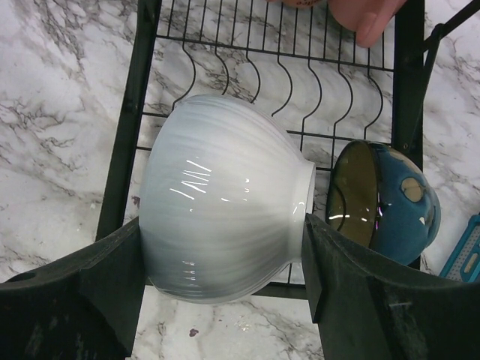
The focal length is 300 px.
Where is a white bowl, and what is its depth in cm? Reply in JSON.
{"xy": [229, 184], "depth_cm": 12.0}
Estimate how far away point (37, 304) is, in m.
0.060
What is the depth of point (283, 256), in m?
0.137
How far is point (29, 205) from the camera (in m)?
0.309
